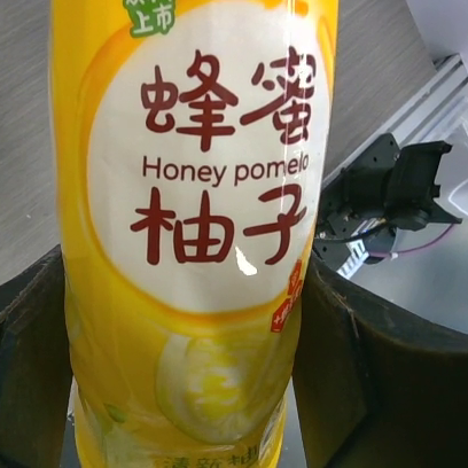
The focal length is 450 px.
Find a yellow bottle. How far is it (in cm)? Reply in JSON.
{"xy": [195, 23], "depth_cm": 7.4}
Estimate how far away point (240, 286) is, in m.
0.089
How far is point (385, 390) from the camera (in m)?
0.069
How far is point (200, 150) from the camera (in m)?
0.079
